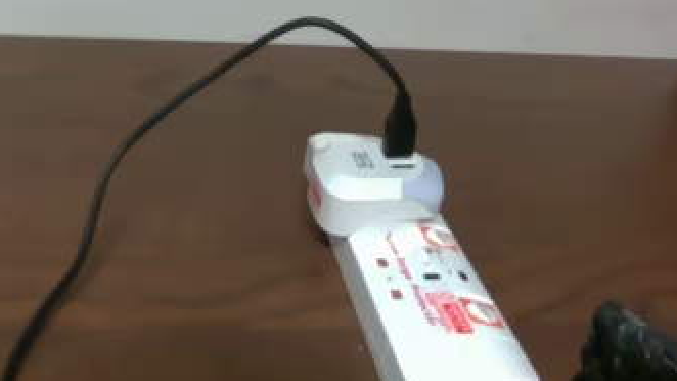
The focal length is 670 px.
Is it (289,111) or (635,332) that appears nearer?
(635,332)

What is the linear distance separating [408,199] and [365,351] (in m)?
0.082

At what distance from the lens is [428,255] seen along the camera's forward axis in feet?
1.154

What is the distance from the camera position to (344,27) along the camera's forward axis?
618 millimetres

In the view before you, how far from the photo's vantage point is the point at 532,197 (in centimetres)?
47.2

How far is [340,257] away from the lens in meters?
0.372

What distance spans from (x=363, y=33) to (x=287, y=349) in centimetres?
39.9

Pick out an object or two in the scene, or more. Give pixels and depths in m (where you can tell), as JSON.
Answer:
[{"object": "socket", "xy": [436, 312], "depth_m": 0.319}, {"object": "charger cable", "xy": [107, 179]}]

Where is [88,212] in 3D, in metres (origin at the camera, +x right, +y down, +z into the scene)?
(-0.148, 0.013, 0.379)

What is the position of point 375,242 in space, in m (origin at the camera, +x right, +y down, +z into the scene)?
(0.017, 0.026, 0.354)

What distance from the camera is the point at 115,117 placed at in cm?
46.9

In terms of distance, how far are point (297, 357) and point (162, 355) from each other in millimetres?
63

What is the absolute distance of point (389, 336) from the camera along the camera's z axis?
0.305 meters

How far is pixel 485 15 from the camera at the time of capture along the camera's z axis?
667 mm

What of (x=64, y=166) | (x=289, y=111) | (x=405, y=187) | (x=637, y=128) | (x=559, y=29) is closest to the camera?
(x=405, y=187)

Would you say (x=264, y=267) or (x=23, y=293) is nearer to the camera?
(x=23, y=293)

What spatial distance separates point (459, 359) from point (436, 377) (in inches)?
0.56

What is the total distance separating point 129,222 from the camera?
378 mm
